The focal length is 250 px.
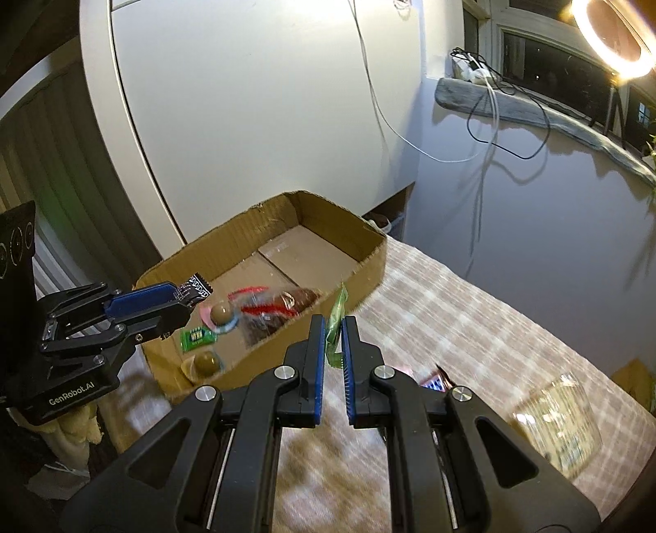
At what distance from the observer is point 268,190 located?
38.6cm

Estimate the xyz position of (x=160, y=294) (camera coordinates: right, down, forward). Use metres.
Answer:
(-0.121, 0.026, 0.151)

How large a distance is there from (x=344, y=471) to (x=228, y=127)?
39.8 centimetres

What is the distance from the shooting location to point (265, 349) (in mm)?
183

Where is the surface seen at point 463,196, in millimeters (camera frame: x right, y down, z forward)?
(364, -170, 604)

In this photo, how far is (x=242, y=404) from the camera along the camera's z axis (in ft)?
0.21

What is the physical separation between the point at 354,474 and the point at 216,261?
28.4cm

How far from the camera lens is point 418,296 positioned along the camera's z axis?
10.48 inches

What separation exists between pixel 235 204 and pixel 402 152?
44.2cm

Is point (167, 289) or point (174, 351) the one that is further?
point (174, 351)

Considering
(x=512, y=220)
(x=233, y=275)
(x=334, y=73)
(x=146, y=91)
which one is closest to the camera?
(x=146, y=91)

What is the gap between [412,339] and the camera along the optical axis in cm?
23.2

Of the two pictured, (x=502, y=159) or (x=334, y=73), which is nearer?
(x=334, y=73)

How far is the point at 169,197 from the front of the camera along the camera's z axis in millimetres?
274

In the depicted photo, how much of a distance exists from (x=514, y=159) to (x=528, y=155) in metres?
0.04

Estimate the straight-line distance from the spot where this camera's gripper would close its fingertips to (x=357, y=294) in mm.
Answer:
125

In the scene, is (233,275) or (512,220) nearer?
(233,275)

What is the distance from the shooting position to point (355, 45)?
0.33 meters

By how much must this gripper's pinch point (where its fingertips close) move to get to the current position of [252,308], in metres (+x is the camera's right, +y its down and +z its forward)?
(-0.067, 0.006, 0.078)

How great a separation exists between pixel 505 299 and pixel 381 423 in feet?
2.54

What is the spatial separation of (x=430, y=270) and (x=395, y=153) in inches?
15.40

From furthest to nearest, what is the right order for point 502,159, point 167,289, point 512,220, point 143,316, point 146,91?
point 512,220 → point 502,159 → point 146,91 → point 167,289 → point 143,316

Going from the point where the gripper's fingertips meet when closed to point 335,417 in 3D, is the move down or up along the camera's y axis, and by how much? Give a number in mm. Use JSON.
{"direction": "down", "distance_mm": 100}

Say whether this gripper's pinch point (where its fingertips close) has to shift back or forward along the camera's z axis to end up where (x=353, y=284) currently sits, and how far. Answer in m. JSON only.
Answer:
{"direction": "forward", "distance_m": 0.101}

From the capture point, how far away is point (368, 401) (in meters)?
0.07

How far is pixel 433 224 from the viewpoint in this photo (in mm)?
743

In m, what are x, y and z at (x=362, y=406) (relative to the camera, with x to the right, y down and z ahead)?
(0.010, 0.045, 0.068)
